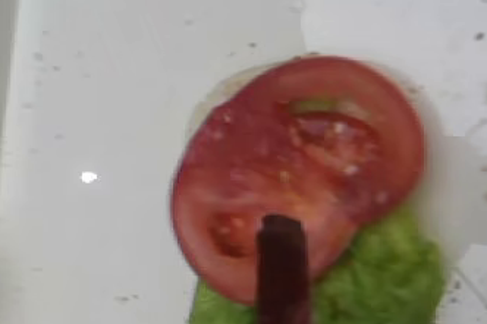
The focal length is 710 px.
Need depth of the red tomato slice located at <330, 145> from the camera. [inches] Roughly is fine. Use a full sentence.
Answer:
From the viewpoint of this photo, the red tomato slice located at <330, 145> is 9 inches away.
